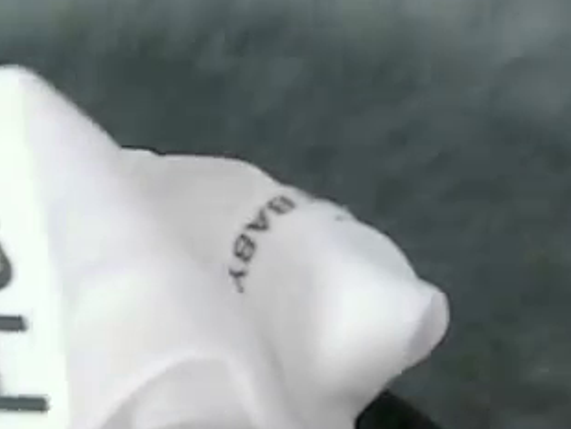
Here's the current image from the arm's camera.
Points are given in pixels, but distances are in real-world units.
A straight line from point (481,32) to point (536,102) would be 0.020 metres long.
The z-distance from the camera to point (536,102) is 0.184 metres.
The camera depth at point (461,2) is 0.185 metres.
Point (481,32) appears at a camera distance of 0.184 metres.
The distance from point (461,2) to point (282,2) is 0.039 metres.
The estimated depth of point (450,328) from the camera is 0.183 metres.
